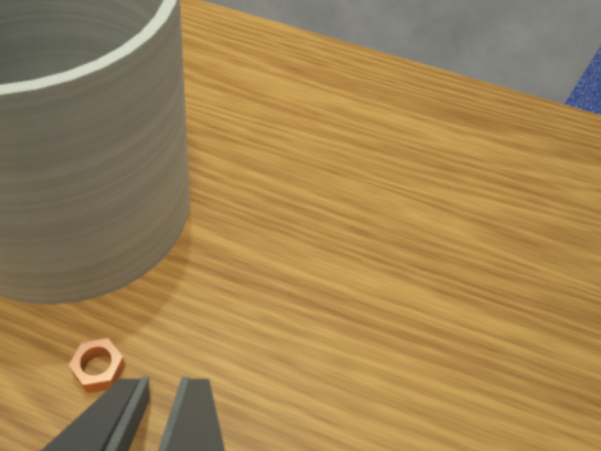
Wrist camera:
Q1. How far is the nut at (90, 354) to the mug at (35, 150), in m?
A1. I get 0.066 meters.

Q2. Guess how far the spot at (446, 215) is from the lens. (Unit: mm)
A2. Estimated at 217 millimeters.

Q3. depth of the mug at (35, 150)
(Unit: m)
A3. The mug at (35, 150) sits about 0.125 meters away.

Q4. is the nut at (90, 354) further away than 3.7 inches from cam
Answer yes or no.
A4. Yes

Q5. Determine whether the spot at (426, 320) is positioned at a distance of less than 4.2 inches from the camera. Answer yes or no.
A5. No

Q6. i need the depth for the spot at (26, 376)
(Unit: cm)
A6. The depth is 16.1 centimeters.

